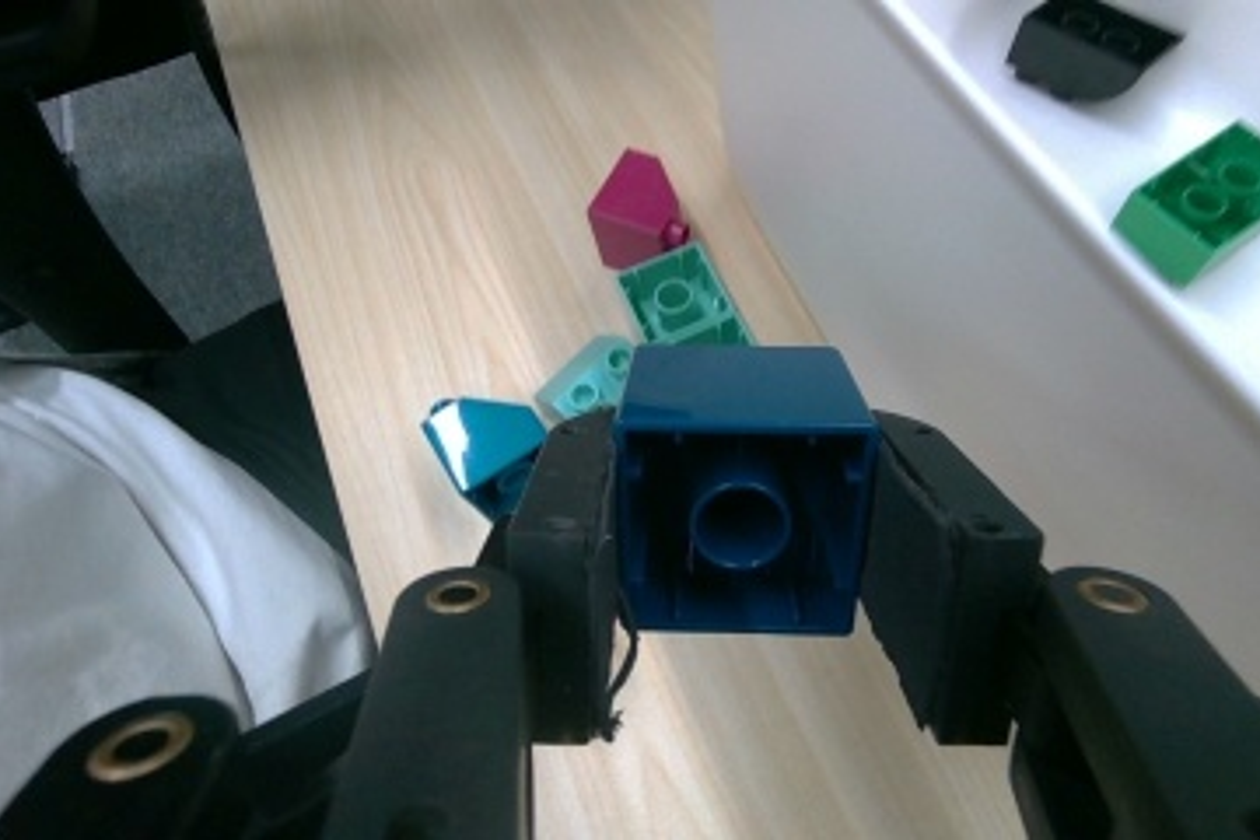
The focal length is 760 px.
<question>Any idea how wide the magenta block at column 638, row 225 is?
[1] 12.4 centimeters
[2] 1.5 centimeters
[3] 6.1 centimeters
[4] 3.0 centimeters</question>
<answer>4</answer>
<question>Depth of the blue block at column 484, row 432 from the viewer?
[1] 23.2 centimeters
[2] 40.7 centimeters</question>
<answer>1</answer>
